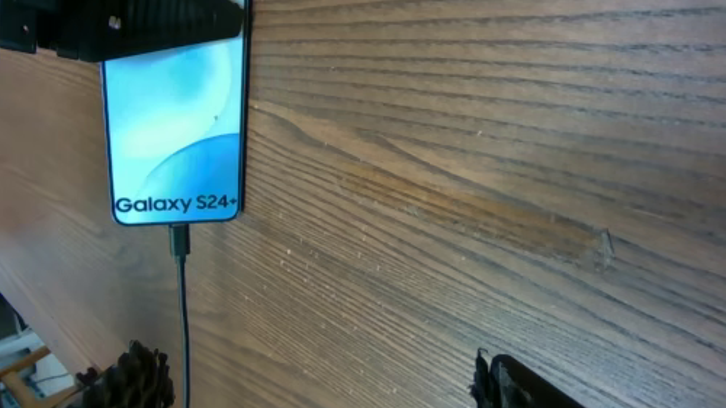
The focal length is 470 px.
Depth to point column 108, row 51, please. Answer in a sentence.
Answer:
In camera coordinates, point column 108, row 51 has a depth of 21.6 cm.
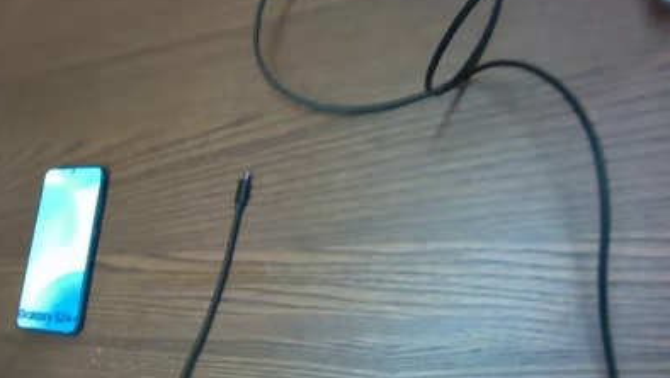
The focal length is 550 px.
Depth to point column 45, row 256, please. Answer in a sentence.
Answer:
In camera coordinates, point column 45, row 256 has a depth of 48.7 cm.
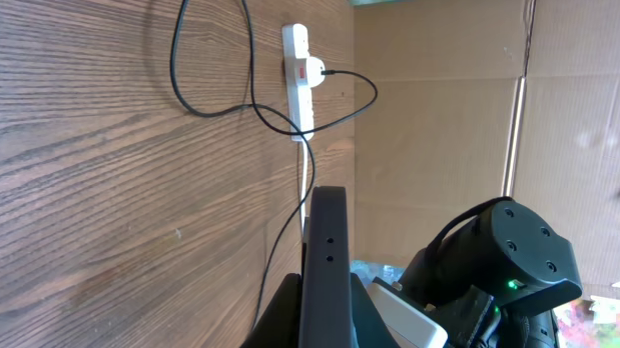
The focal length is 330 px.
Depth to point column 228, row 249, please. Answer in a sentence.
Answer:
In camera coordinates, point column 228, row 249 has a depth of 46.1 cm.
